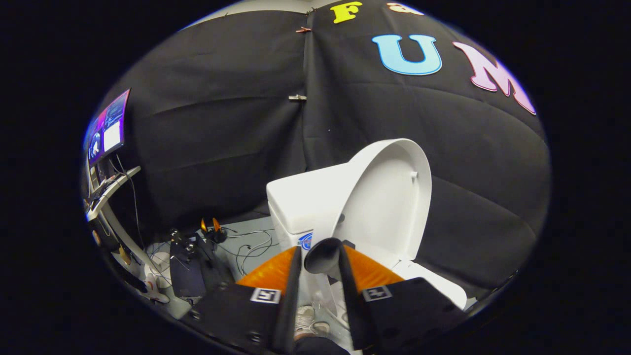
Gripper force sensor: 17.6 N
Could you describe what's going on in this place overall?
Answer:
A gripper with orange fingers is pointed at a white toilet in front of black fabric hangings. Big colourful letters decorate the fabric, and a lit screen stands off to the left. Cables and dark equipment lie on the floor nearby.
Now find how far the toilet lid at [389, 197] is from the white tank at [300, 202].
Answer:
164 millimetres
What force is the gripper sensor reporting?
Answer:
The gripper force sensor reports 17.6 N.
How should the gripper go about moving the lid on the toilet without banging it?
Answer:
Hold it by its rim and swing it slowly on its hinge, easing it all the way to its resting point.
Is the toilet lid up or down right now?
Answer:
Up
